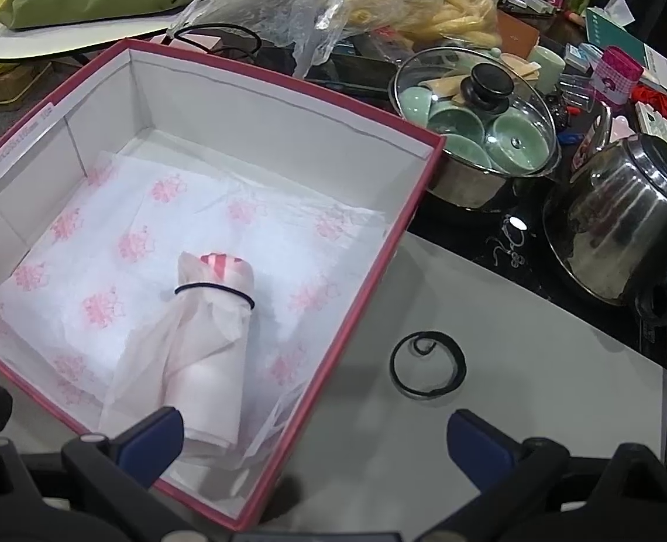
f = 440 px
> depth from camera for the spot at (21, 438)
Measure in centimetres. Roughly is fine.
22
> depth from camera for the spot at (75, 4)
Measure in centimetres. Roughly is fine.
55
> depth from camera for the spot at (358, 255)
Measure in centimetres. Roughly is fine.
33
